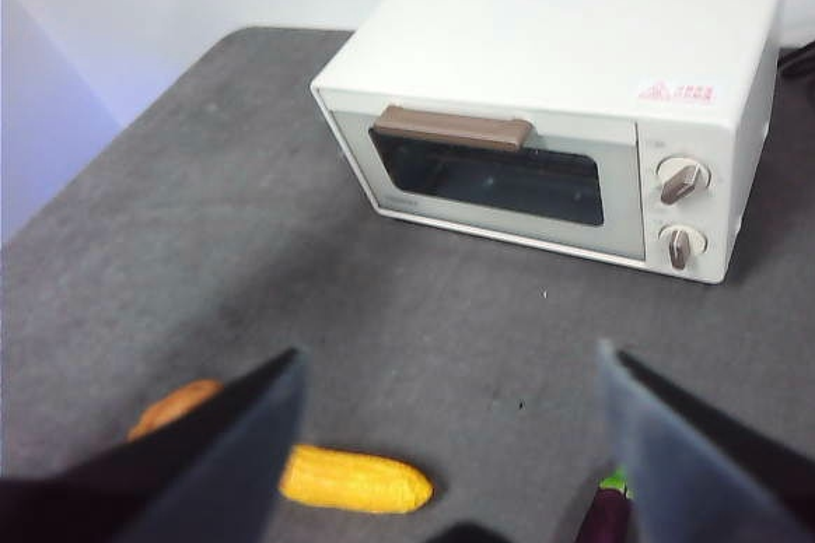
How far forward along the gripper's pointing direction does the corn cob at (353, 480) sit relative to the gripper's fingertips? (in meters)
0.285 m

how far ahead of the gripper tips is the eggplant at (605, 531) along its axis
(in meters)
0.228 m

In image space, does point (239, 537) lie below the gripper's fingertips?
yes

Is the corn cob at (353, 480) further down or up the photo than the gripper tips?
down

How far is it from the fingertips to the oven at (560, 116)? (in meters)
0.365 m

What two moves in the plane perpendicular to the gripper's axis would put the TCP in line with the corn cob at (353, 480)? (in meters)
left 0.082 m, then down 0.279 m

